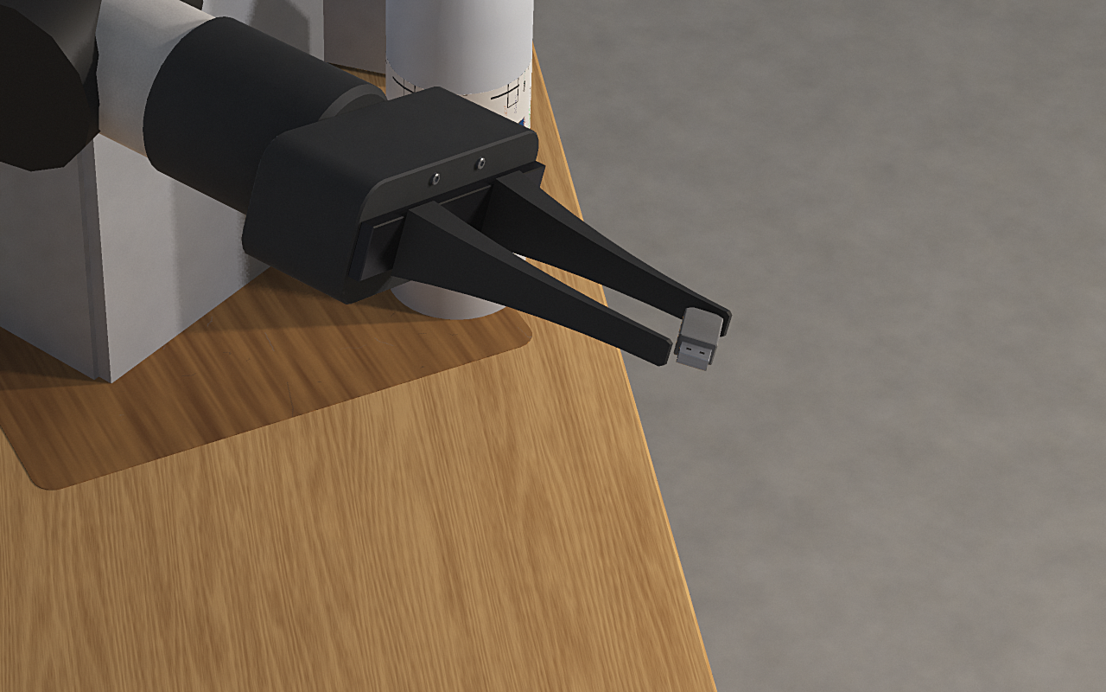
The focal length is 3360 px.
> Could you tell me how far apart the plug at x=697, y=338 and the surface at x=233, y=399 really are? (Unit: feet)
About 1.7 ft
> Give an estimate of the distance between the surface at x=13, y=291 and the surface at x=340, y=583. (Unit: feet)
About 0.8 ft
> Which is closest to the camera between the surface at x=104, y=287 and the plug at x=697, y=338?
The plug at x=697, y=338
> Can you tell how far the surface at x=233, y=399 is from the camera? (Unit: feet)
About 5.8 ft
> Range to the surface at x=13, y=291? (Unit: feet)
About 5.8 ft
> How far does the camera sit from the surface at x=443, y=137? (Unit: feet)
About 4.4 ft
